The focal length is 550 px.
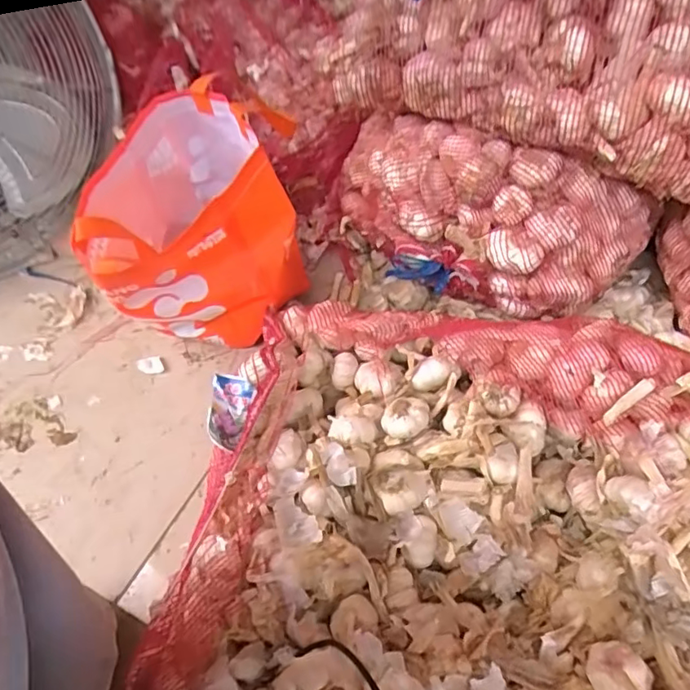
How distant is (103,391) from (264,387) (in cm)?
28.0

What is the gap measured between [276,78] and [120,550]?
2.310 ft

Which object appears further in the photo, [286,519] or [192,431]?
[192,431]

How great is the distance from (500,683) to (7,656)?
332mm

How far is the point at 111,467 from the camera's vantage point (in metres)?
0.657

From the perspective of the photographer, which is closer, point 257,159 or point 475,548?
point 475,548

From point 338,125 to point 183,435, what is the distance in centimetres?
49.7

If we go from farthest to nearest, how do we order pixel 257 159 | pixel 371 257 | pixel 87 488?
pixel 371 257 → pixel 87 488 → pixel 257 159

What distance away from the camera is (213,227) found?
23.92 inches

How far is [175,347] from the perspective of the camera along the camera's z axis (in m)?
0.760

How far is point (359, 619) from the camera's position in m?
0.450

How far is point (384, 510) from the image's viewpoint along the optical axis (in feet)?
1.721

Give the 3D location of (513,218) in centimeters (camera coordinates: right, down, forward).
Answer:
(18.2, -13.7, 59.0)

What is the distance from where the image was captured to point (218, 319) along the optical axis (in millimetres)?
710

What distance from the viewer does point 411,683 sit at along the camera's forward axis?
42.5 centimetres

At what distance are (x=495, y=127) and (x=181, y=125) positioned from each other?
0.378 m

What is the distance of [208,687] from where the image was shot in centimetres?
45.3

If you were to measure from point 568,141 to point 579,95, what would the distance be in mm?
43

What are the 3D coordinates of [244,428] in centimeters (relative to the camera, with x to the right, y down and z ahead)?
(-10.2, 8.5, 55.4)

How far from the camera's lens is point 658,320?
689 millimetres

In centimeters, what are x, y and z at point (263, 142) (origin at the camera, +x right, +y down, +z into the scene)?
(-12.5, -30.8, 83.0)

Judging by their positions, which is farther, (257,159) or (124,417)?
(124,417)

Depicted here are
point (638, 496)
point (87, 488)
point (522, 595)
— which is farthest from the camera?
point (87, 488)
